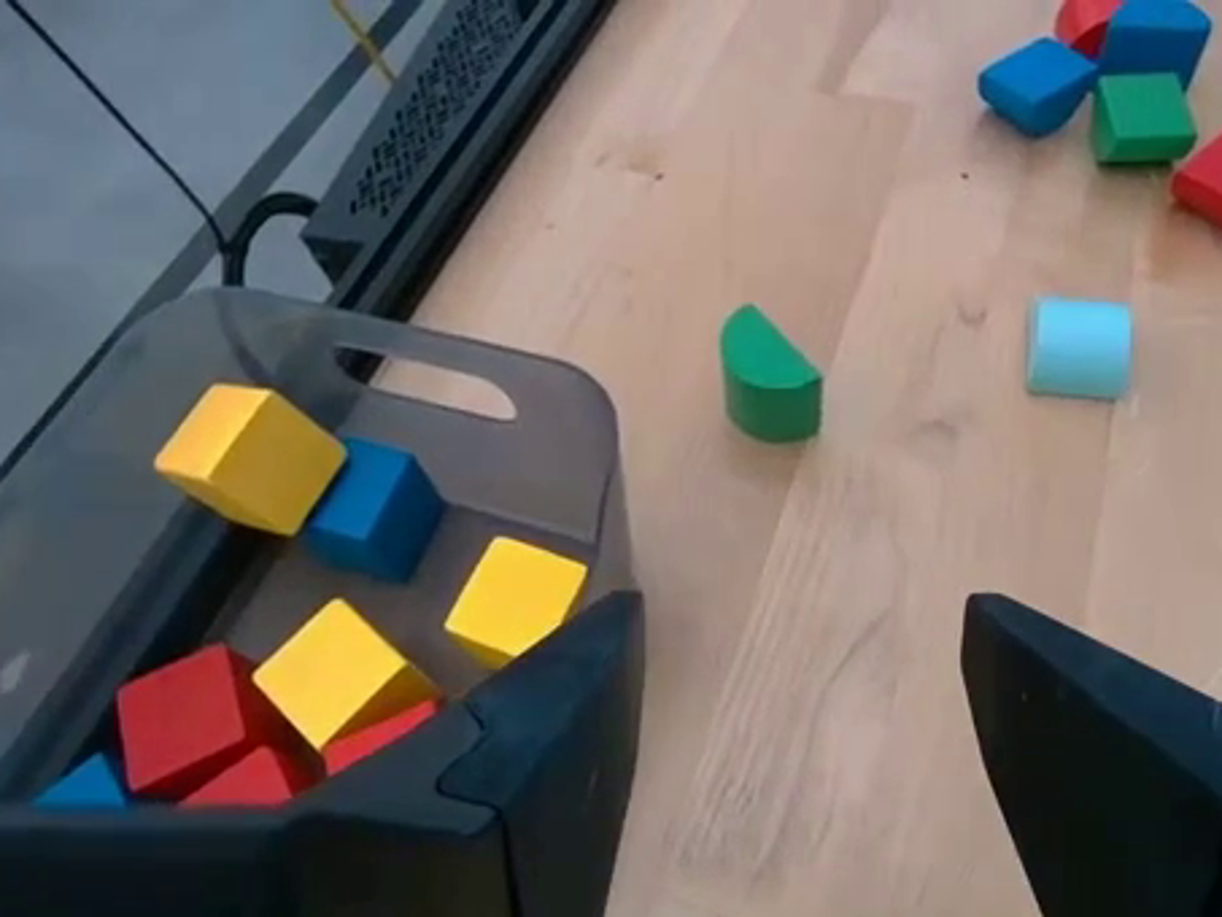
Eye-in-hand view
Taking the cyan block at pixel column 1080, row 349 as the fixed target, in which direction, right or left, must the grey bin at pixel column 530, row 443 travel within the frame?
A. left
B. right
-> B. right
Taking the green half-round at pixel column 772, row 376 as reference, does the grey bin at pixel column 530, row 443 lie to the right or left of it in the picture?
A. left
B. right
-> A. left
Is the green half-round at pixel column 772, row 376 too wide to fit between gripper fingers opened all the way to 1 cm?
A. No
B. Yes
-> B. Yes
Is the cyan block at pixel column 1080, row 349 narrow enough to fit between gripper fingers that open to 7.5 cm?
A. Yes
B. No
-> A. Yes
